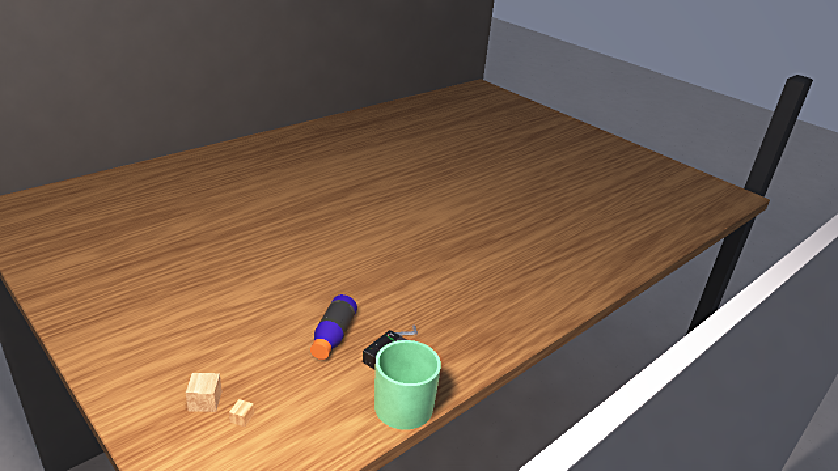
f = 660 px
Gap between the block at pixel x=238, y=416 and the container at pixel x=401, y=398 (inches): 6.6
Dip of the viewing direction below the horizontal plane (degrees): 32
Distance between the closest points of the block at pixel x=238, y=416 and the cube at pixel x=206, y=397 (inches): 1.1
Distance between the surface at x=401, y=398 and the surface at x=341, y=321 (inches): 8.1
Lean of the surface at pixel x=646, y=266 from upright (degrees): 90
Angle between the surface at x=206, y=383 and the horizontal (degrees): 0
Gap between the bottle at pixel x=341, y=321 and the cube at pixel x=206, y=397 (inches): 5.5
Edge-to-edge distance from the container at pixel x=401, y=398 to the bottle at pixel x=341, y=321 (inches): 3.8
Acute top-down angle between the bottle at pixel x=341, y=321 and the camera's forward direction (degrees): 10
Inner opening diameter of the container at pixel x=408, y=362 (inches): 3.2
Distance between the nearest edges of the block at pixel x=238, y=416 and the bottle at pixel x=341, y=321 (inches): 5.1
